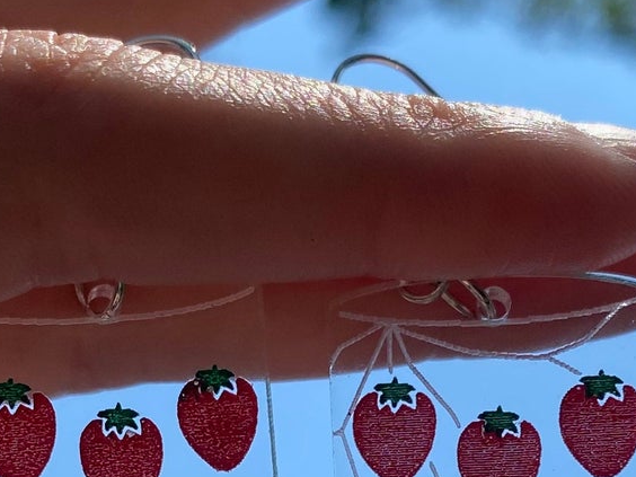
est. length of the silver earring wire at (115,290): 20 mm.
